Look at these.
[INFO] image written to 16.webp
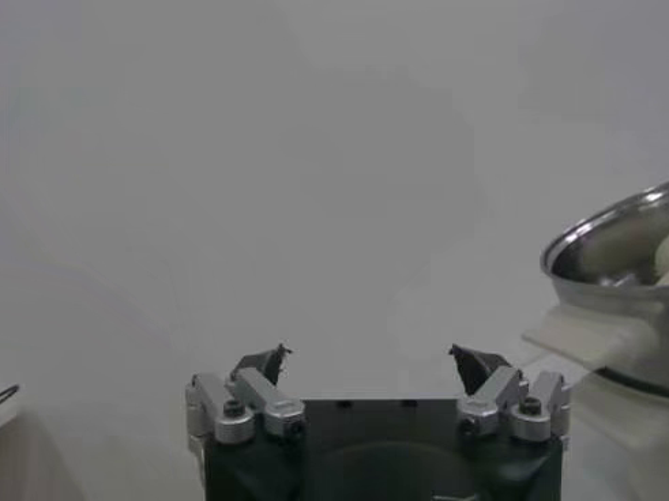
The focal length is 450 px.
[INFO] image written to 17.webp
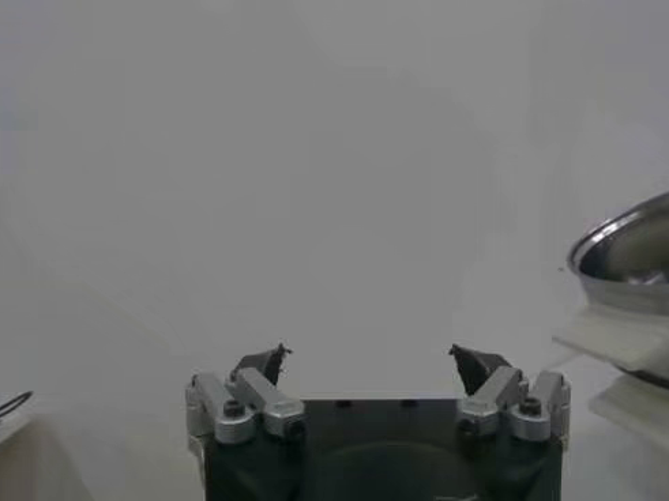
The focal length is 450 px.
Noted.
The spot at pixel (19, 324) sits 60.4 cm from the camera.
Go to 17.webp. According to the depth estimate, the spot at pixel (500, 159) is 61.7 cm from the camera.
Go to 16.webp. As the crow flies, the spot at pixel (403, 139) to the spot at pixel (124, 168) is 37.4 cm.
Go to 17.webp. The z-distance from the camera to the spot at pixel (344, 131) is 60.0 cm.
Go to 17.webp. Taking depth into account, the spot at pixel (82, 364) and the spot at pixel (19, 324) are 9.6 cm apart.
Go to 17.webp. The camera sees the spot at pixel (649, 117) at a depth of 61.8 cm.
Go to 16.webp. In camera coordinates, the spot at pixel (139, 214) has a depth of 60.1 cm.
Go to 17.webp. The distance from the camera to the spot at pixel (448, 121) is 60.7 cm.
